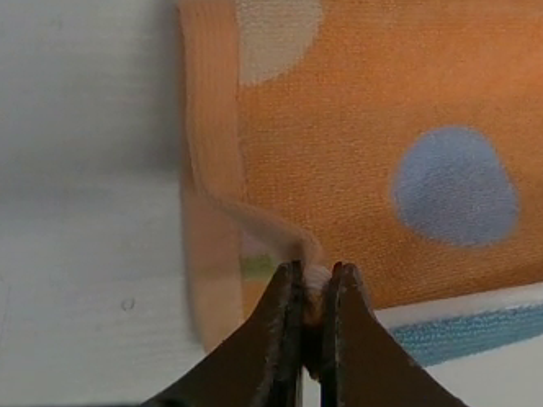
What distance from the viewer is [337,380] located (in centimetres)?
8.3

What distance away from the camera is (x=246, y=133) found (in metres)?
0.185

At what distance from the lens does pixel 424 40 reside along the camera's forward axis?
19.0 cm

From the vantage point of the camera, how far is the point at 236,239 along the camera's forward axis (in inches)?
7.95

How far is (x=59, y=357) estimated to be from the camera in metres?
0.204

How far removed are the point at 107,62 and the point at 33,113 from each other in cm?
2.2

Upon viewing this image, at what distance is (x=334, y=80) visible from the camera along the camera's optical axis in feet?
0.616

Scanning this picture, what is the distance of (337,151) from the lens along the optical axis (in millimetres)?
196

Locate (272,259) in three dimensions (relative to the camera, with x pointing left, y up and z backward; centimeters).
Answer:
(-0.1, -1.7, -20.6)

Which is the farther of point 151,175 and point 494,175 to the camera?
point 494,175

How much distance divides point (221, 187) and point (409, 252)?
2.79 inches

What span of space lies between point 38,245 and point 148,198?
0.104 feet

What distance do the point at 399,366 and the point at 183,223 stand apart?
0.394 feet

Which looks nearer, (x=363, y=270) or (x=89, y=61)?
(x=89, y=61)

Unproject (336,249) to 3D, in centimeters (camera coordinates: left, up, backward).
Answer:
(-2.1, -1.5, -20.6)

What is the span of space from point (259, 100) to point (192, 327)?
0.262ft

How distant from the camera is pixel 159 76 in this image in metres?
0.176

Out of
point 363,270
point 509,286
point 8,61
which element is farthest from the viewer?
point 509,286

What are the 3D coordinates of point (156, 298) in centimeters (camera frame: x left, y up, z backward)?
(3.5, -2.9, -20.6)

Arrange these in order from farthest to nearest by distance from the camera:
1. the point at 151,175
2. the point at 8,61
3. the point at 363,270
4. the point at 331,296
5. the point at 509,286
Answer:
the point at 509,286, the point at 363,270, the point at 151,175, the point at 8,61, the point at 331,296

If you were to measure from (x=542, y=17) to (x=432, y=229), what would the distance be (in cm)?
8.1

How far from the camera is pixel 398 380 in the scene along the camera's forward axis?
3.22 inches

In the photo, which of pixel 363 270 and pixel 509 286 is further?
pixel 509 286
